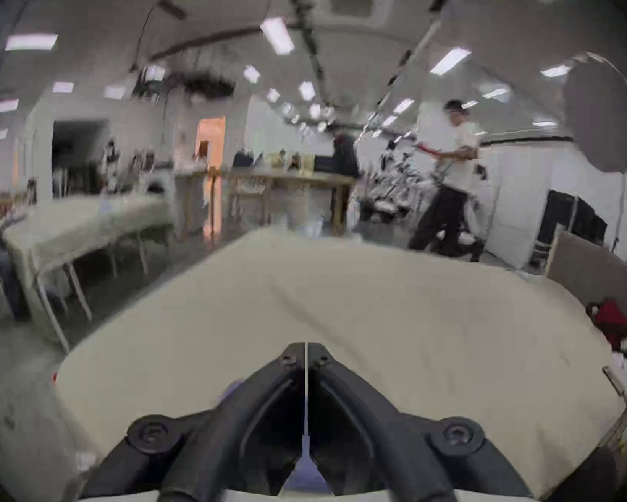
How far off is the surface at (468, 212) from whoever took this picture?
226.8 cm
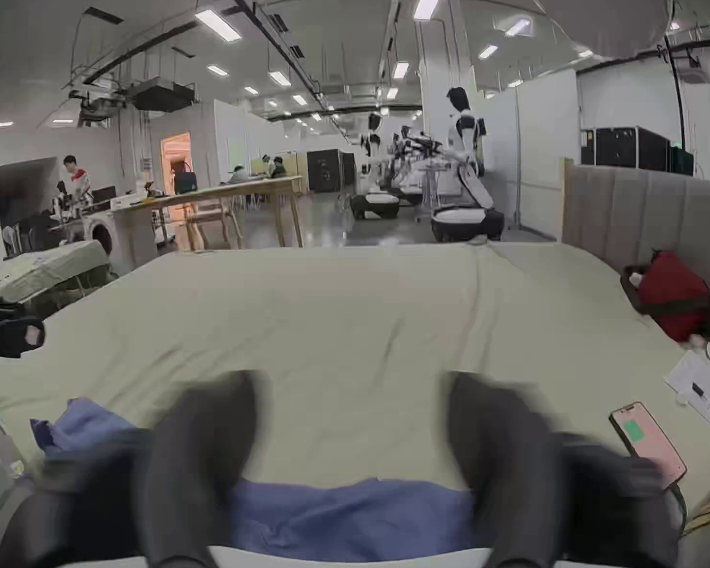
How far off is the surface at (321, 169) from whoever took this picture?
769.6 cm
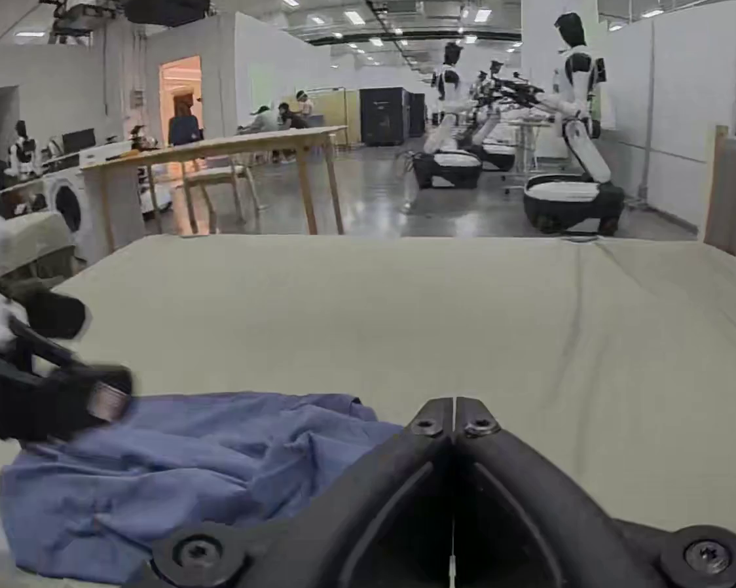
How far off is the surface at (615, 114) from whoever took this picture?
272.9 cm
